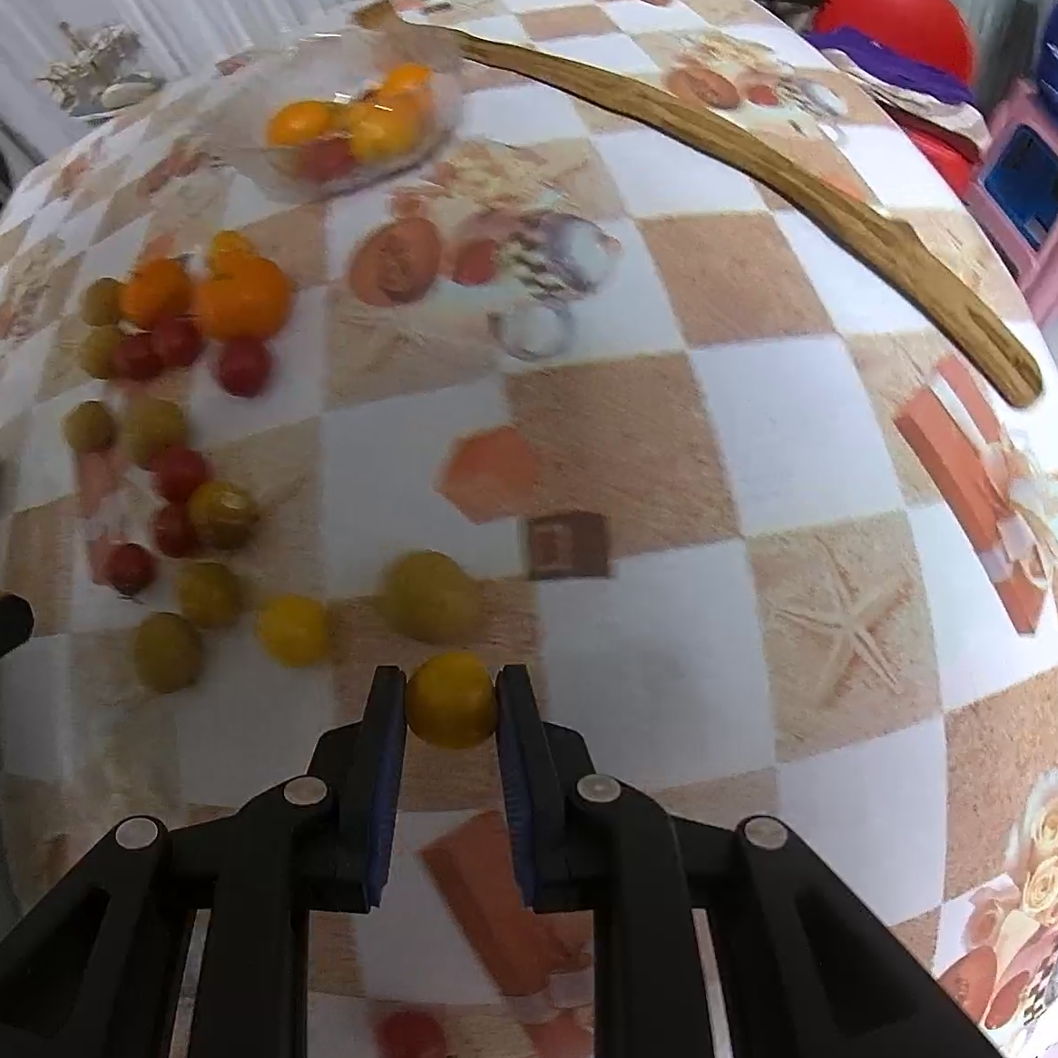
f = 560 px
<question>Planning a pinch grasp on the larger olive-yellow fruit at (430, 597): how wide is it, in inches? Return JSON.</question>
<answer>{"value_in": 1.2}</answer>
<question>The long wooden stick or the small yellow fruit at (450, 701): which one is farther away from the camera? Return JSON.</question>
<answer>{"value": "long wooden stick"}</answer>
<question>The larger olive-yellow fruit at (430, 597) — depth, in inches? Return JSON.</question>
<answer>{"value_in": 5.7}</answer>
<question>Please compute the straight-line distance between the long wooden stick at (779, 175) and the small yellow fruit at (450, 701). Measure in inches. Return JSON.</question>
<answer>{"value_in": 9.3}</answer>
